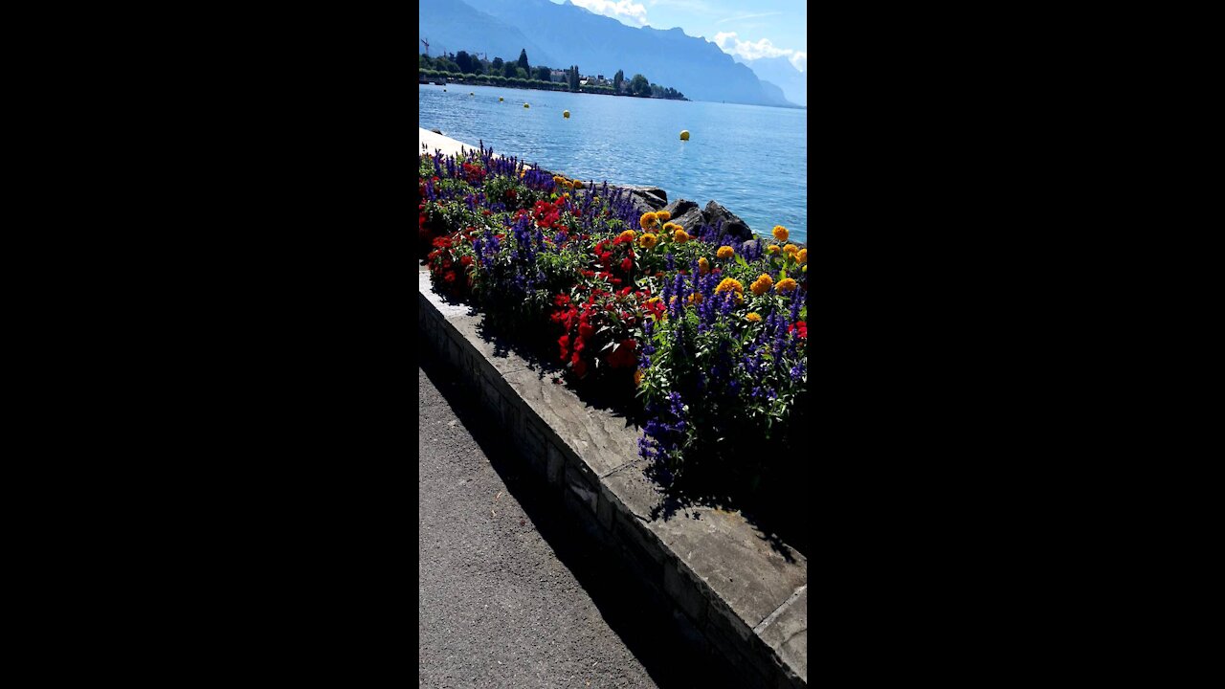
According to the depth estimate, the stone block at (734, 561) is 2.8 meters from the camera.
